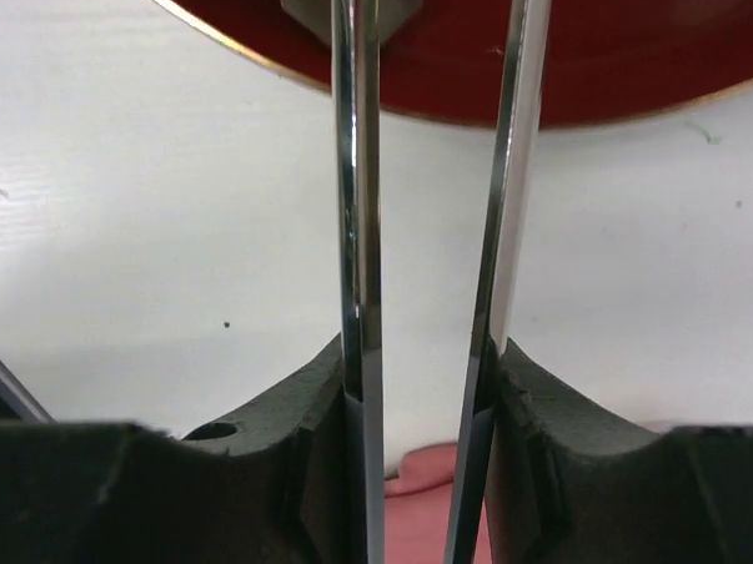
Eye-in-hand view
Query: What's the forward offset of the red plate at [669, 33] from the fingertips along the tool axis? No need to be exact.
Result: ~79 mm.
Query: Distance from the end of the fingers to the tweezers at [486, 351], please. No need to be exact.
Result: ~39 mm.
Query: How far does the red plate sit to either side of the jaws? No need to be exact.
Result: Right by 77 mm.
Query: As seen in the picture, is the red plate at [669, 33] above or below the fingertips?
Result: Above.
